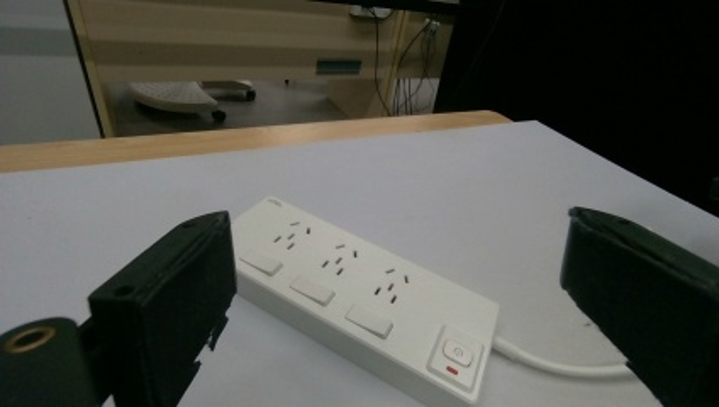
3D distance between the strip at x=360, y=299 and the spot at pixel x=570, y=170: 44.3 cm
3D distance between the spot at pixel x=460, y=153 and the spot at pixel x=312, y=19: 114.5 cm
3D distance between the spot at pixel x=128, y=44 and the spot at pixel x=261, y=144: 105.4 cm
3D distance between the spot at pixel x=611, y=182 and the spot at pixel x=319, y=183: 43.0 cm
the spot at pixel x=319, y=183 distance from lens: 40.6 cm
sensor-to-spot at pixel x=570, y=170 distance: 54.6 cm
